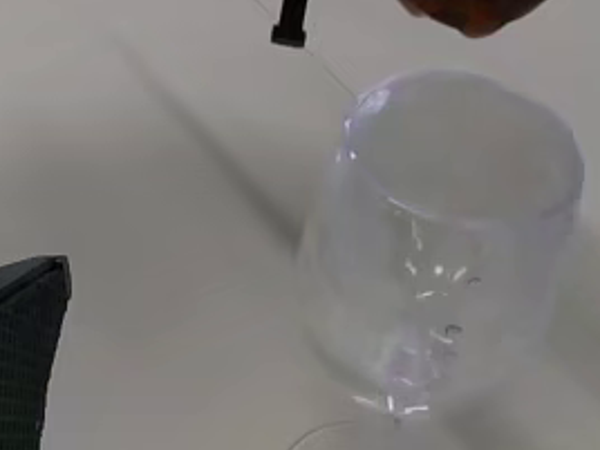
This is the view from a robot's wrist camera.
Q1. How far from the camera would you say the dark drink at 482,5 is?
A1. ~29.1cm

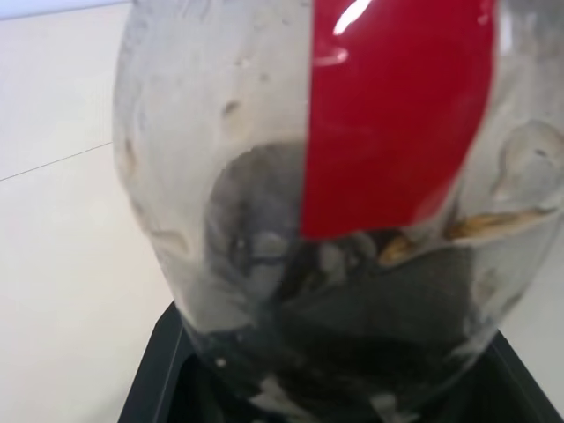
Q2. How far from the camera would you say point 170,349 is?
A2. ~6.9cm

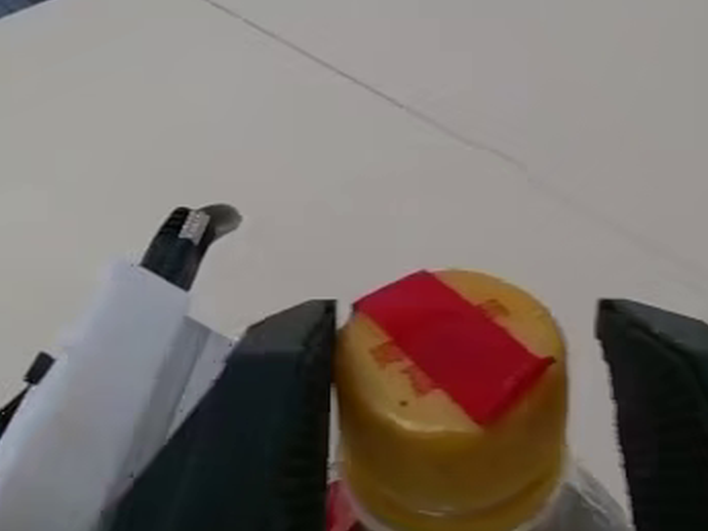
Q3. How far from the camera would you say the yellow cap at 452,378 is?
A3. ~8.5cm

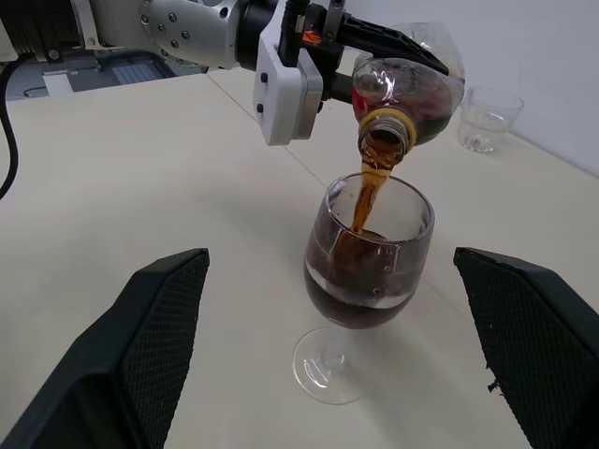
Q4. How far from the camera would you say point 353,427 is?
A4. ~28.1cm

